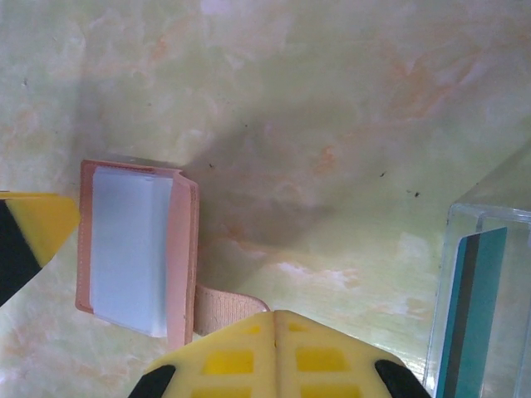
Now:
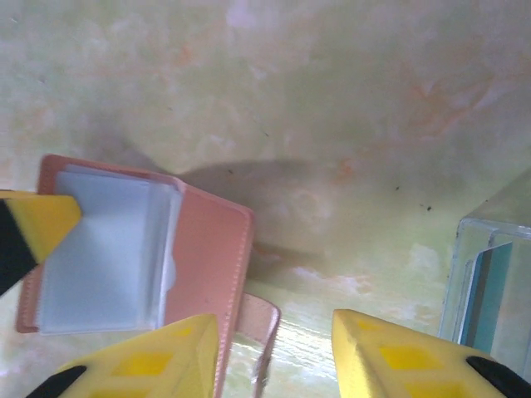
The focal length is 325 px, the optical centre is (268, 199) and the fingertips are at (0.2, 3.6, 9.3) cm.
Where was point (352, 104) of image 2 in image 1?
[332, 88]
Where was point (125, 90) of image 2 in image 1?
[104, 88]
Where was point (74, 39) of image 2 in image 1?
[54, 39]
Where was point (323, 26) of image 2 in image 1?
[298, 7]
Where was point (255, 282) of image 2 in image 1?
[243, 279]
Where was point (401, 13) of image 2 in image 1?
out of view
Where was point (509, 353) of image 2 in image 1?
[509, 347]
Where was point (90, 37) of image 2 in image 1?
[68, 36]
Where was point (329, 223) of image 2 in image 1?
[313, 216]
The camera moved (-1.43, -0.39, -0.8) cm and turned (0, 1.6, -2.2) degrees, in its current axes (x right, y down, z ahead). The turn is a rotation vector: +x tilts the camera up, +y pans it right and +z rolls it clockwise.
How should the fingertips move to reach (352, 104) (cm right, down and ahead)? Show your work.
Match in image 1: (332, 88)
Lens distortion: small
Corrected for the turn = (332, 88) rotated by (0, -1.6, 2.2) degrees = (327, 91)
Disparity in x = 327 − 352 = -25 px
Pixels from centre = 327 − 268 = 59 px
Depth = (focal length × move right − pixels from centre × move ahead) ÷ disparity = (325 × (-1.43) − 59 × (-0.8)) ÷ (-25) = (-464.75 − (-47.2)) ÷ (-25) = -417.55 ÷ (-25) = 16.7 cm
Right of the camera = (x − centre x) × depth ÷ focal length = (352 − 268) × 16.7 ÷ 325 = 4.3 cm
Down from the camera = (y − centre y) × depth ÷ focal length = (104 − 199) × 16.7 ÷ 325 = -4.9 cm
From the fingertips = (right, down, depth) − fingertips = (4.3, -4.9, 16.7) − (0.2, 3.6, 9.3) = (4.1, -8.5, 7.4) cm
Between the fingers? no
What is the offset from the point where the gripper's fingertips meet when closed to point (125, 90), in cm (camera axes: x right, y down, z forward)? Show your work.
Match in image 1: (104, 88)
Lens distortion: small
Corrected for the turn = (104, 88) rotated by (0, -1.6, 2.2) degrees = (97, 80)
Disparity in x = 97 − 125 = -28 px
Pixels from centre = 97 − 268 = -171 px
Depth = (focal length × move right − pixels from centre × move ahead) ÷ disparity = (325 × (-1.43) − (-171) × (-0.8)) ÷ (-28) = (-464.75 − 136.8) ÷ (-28) = -601.55 ÷ (-28) = 21.5 cm
Right of the camera ≈ -9.6 cm
Down from the camera ≈ -7.3 cm
From the fingertips = (right, down, depth) − fingertips = (-9.6, -7.3, 21.5) − (0.2, 3.6, 9.3) = (-9.8, -10.9, 12.2) cm
Between the fingers? no
